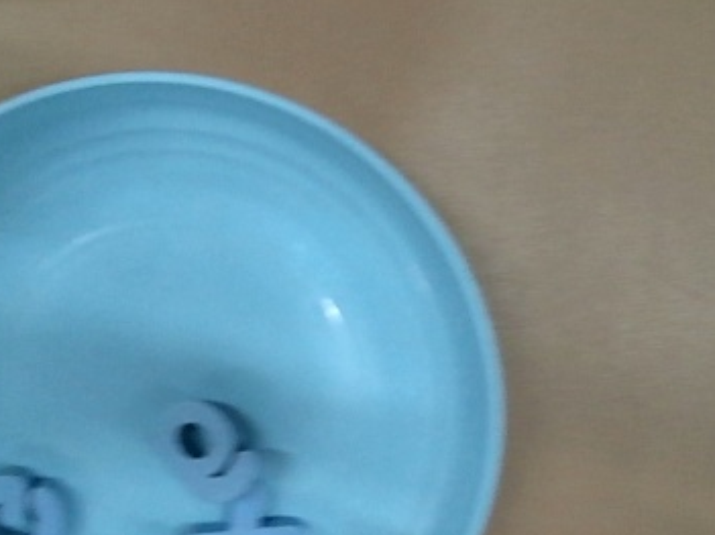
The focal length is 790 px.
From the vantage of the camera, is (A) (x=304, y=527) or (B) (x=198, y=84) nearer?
(B) (x=198, y=84)

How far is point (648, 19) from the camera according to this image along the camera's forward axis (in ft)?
0.82

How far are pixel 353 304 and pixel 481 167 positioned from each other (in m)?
0.06

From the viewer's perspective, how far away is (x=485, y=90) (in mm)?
249

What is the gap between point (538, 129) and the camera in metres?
0.25

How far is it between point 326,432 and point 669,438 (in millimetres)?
113

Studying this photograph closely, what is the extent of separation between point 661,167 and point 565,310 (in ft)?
0.18

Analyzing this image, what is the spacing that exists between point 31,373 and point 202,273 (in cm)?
6.2

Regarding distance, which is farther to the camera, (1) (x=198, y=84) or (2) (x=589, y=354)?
(2) (x=589, y=354)

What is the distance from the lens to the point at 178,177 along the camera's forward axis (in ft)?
0.78

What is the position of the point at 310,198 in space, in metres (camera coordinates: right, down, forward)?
(-0.014, -0.020, 0.236)

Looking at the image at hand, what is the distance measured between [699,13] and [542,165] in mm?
68

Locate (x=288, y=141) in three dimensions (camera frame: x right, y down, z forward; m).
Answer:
(-0.020, -0.036, 0.228)

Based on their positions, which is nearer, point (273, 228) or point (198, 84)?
point (198, 84)

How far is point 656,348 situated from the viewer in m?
0.26

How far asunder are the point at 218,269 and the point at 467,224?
0.08 metres

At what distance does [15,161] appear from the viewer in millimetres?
226

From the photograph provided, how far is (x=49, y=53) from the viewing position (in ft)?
0.79

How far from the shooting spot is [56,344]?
0.794 feet

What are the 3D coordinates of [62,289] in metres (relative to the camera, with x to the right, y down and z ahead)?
(-0.091, 0.007, 0.241)

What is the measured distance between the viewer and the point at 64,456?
0.24 meters
